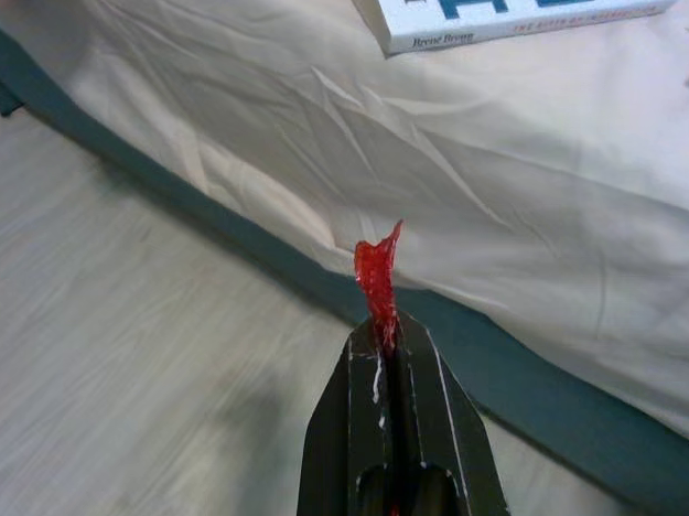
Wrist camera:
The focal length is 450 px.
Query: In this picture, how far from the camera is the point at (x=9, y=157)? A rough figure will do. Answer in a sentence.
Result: The distance between the lens and the point at (x=9, y=157) is 81 cm.
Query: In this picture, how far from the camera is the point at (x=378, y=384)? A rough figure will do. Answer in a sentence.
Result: The distance between the lens and the point at (x=378, y=384) is 8 cm.
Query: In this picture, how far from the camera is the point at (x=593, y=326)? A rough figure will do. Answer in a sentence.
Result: The distance between the lens and the point at (x=593, y=326) is 26 cm.
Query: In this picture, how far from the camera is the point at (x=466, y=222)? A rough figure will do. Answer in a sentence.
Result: The distance between the lens and the point at (x=466, y=222) is 29 cm.
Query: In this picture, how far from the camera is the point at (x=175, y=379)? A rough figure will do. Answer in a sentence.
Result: The distance between the lens and the point at (x=175, y=379) is 58 cm.
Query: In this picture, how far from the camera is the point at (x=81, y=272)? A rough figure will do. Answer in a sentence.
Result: The distance between the lens and the point at (x=81, y=272) is 67 cm.
